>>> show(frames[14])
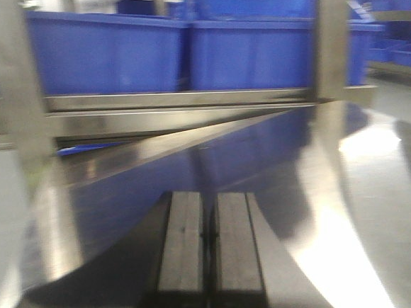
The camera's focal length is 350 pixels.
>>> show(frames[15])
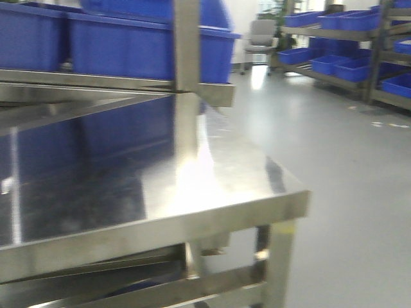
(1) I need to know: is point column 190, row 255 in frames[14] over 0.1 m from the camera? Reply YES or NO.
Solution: NO
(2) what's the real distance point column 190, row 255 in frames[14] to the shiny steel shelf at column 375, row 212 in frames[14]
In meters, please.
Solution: Estimated: 0.368 m.
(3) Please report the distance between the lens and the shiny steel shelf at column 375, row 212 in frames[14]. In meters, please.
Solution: About 0.396 m.
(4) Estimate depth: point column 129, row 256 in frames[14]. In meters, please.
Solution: I'd say 0.079 m.
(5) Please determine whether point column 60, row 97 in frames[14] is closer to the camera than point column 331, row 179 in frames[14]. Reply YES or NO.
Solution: NO
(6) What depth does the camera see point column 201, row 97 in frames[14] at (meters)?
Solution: Depth: 0.758 m.
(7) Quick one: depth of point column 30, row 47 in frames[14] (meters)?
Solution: The depth is 0.560 m.
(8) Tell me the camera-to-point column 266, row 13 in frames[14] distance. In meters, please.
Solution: Somewhere near 1.027 m.
